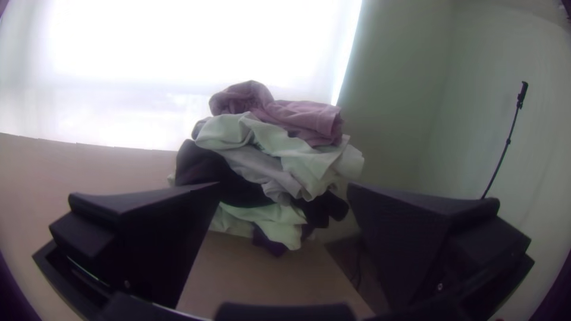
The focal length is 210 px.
- Tell me how far into the scene the surface at 188,296 sits, measured from the camera.
- About 7.0 in.
- In the actual world, the surface at 347,167 is how far from the pink cloth near 280,113?
- About 5.1 in.
- Depth estimate for the pink cloth near 280,113, please.
- About 12.5 in.
- From where the camera is, is the surface at 154,45 the more distant one compared to the surface at 439,223?
- Yes.
- Which one is farther, camera-wise: the surface at 190,176 or the surface at 219,282?
- The surface at 190,176.
- Please report the distance between the lens and the surface at 347,167.
- About 11.2 in.
- What depth would a depth sensor at the camera report for the surface at 270,282?
- About 9.4 in.
